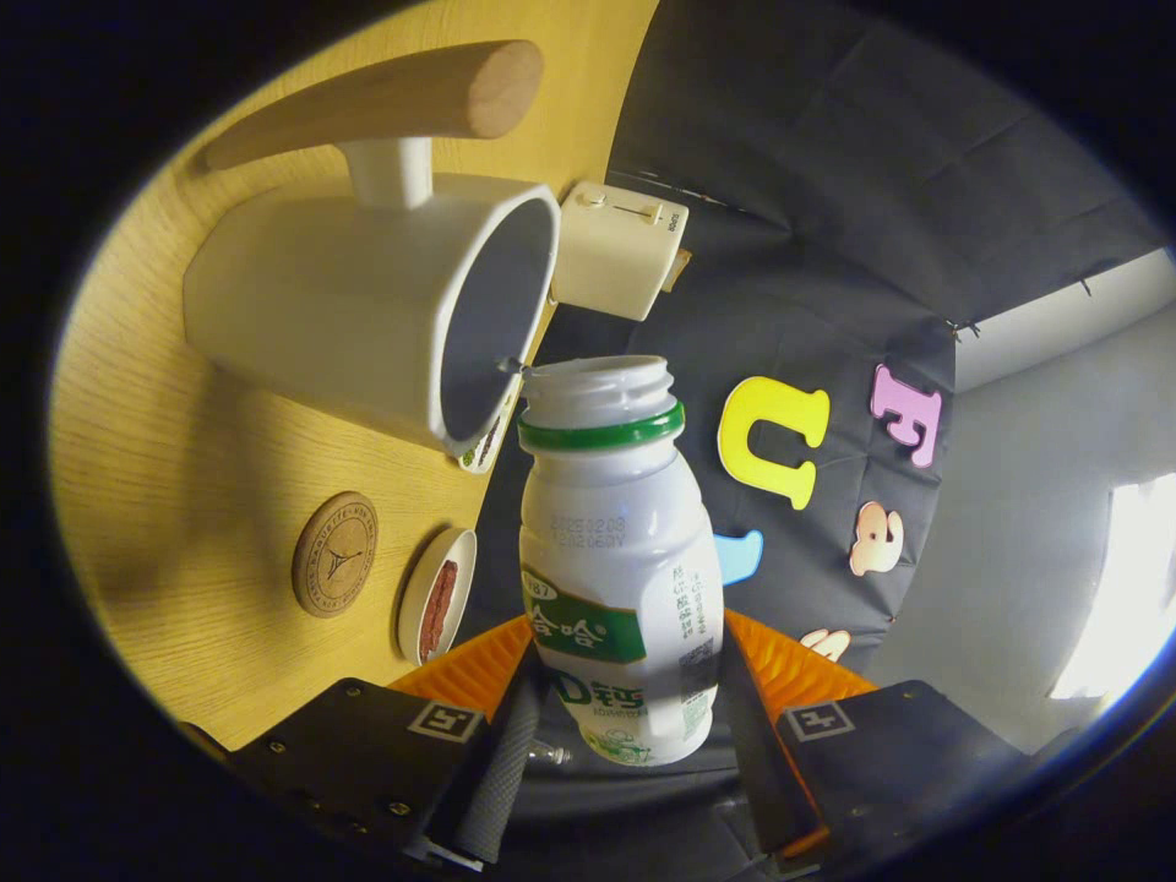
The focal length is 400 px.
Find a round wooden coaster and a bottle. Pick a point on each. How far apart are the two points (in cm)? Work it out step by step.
Round wooden coaster: at (337, 543), depth ≈ 21.0 cm
Bottle: at (620, 567), depth ≈ 8.6 cm
Gap in the image plane ≈ 20.2 cm
Depth gap = 21.0 − 8.6 = 12.4 cm
Straight-line distance = √(gap in the image plane² + depth gap²) = √(20.2² + 12.4²) = 23.7 cm
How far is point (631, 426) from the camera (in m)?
0.085
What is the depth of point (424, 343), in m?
0.067
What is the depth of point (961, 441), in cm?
138.6
